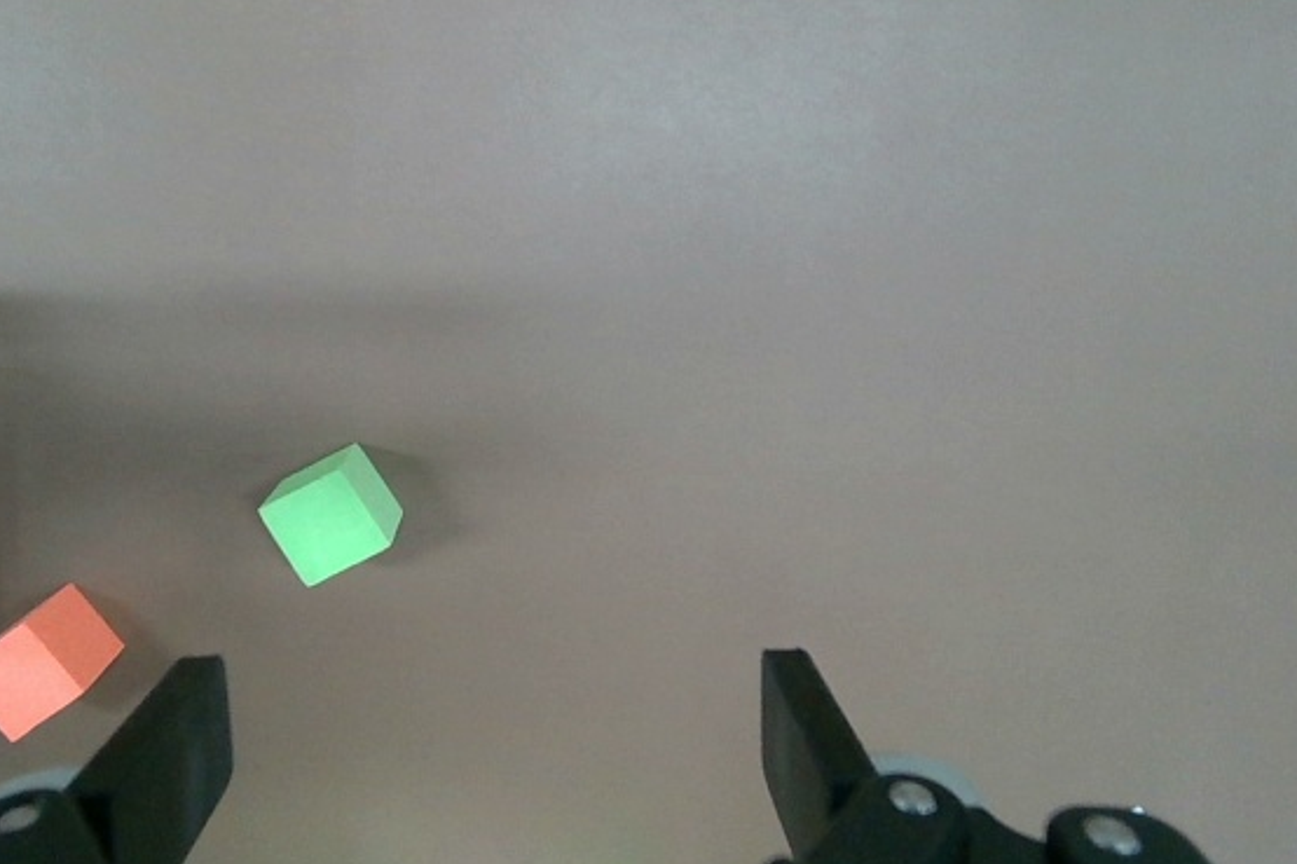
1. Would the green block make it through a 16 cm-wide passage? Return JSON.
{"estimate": true}
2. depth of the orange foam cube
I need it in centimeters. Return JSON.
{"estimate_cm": 56.9}
